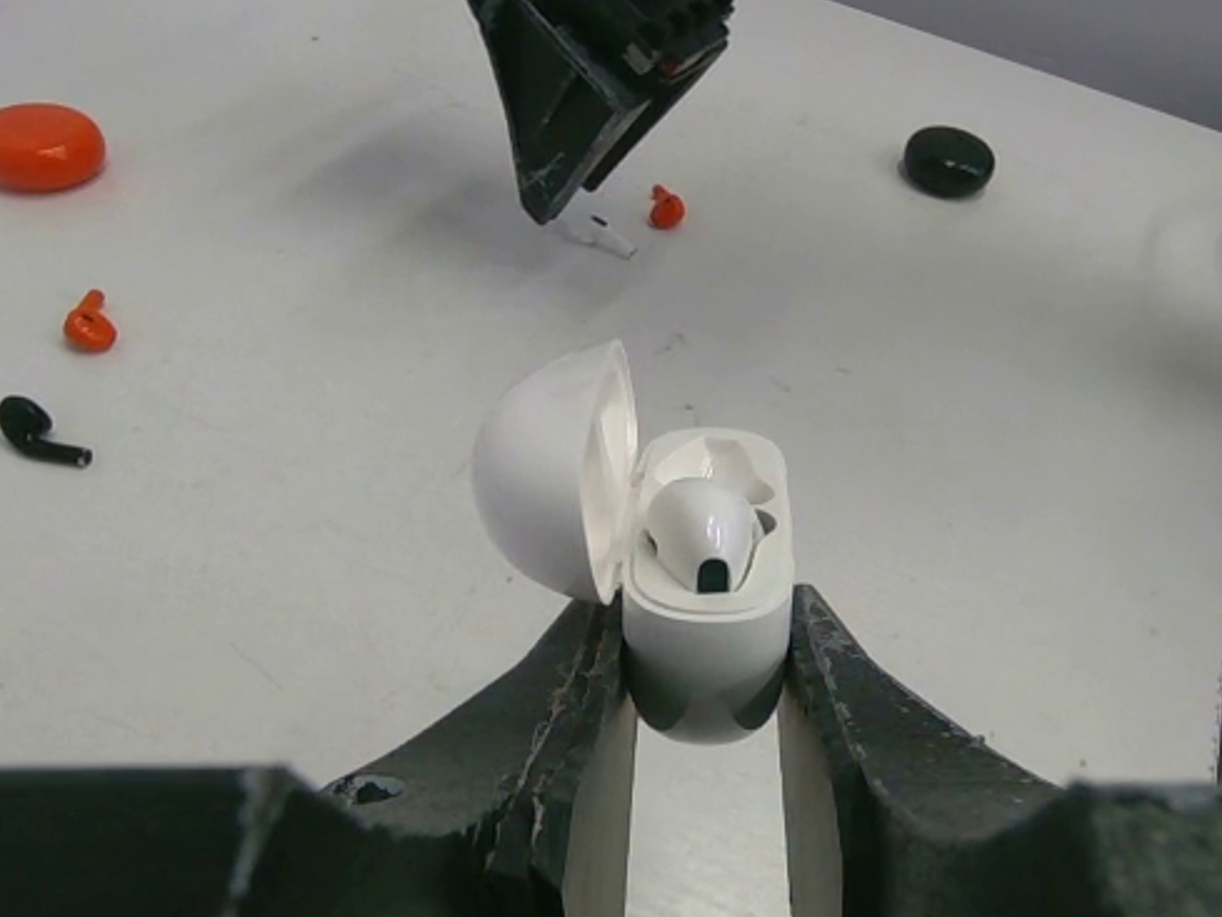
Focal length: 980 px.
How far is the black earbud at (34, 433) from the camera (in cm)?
30.9
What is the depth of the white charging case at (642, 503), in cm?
12.0
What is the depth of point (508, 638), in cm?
30.1
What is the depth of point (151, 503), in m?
0.314
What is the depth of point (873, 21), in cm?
67.2
